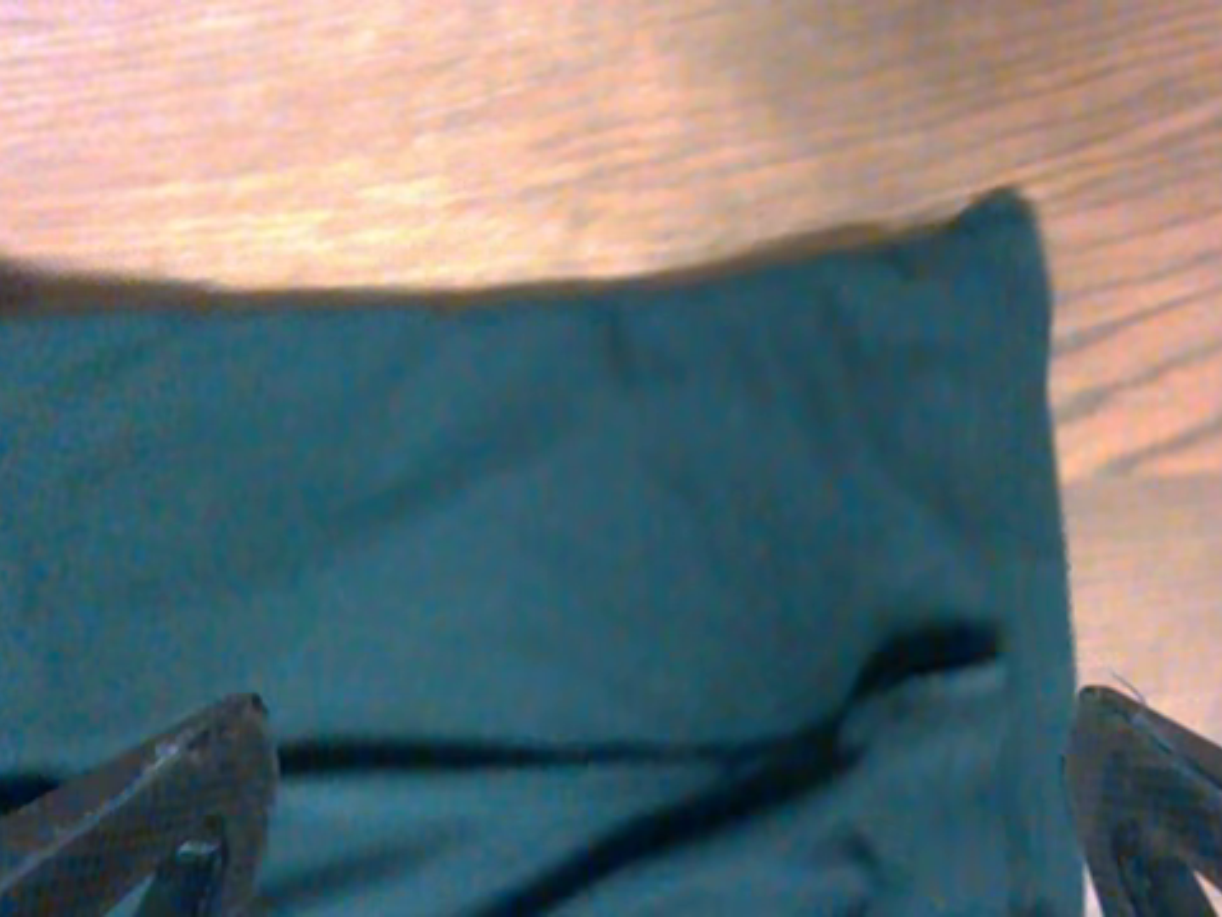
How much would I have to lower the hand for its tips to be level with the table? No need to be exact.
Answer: I'd estimate 8 inches.
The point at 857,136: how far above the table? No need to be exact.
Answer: It's 0 inches up.
